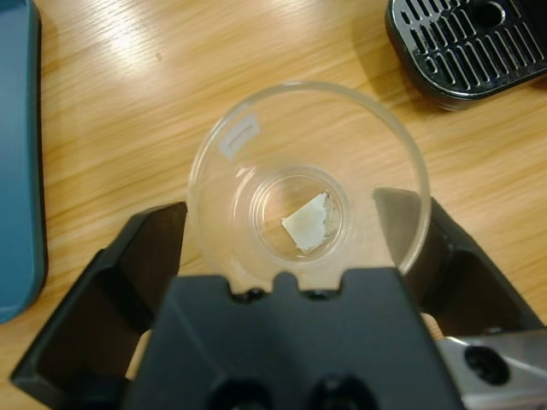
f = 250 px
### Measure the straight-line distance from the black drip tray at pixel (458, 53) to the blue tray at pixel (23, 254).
28.6 cm.

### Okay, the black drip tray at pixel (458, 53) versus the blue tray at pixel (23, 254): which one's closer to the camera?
The black drip tray.

